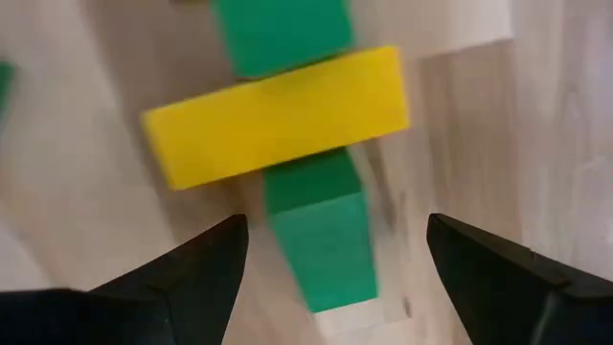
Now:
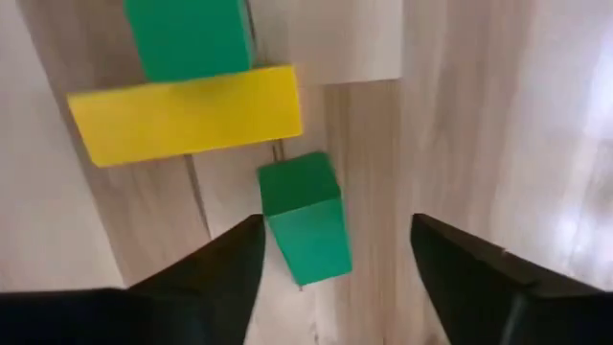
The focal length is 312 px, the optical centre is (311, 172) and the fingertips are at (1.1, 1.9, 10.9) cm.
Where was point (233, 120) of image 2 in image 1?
[326, 117]
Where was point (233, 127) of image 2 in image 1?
[326, 126]
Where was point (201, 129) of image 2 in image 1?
[290, 130]
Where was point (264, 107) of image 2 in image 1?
[362, 97]
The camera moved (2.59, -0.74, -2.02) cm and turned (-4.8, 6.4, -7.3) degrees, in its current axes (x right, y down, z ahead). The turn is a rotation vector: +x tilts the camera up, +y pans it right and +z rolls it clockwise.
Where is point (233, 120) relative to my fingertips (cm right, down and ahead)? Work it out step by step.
In image 1: (326, 117)
Lens distortion: small
With the camera's turn undone = (326, 117) rotated by (4.8, -6.4, 7.3) degrees = (300, 90)
Shift in x = 300 - 233 = 67 px
Pixels from centre = 300 - 311 = -11 px
Depth = (focal length × move right - pixels from centre × move ahead) / shift = (312 × 2.59 - (-11) × (-2.02)) / 67 = (808.08 - 22.22) / 67 = 785.86 / 67 = 11.7 cm
Right of the camera = (x - centre x) × depth / focal length = (233 - 311) × 11.7 / 312 = -2.9 cm
Down from the camera = (y - centre y) × depth / focal length = (120 - 172) × 11.7 / 312 = -1.9 cm
Offset = (right, down, depth) - fingertips = (-2.9, -1.9, 11.7) - (1.1, 1.9, 10.9) = (-4.0, -3.8, 0.8) cm
Between the fingers? no
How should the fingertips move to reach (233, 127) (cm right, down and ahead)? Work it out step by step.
In image 1: (326, 126)
Lens distortion: small
With the camera's turn undone = (326, 126) rotated by (4.8, -6.4, 7.3) degrees = (299, 99)
Shift in x = 299 - 233 = 66 px
Pixels from centre = 299 - 311 = -12 px
Depth = (focal length × move right - pixels from centre × move ahead) / shift = (312 × 2.59 - (-12) × (-2.02)) / 66 = (808.08 - 24.24) / 66 = 783.84 / 66 = 11.9 cm
Right of the camera = (x - centre x) × depth / focal length = (233 - 311) × 11.9 / 312 = -3.0 cm
Down from the camera = (y - centre y) × depth / focal length = (127 - 172) × 11.9 / 312 = -1.7 cm
Offset = (right, down, depth) - fingertips = (-3.0, -1.7, 11.9) - (1.1, 1.9, 10.9) = (-4.1, -3.6, 1.0) cm
Between the fingers? no
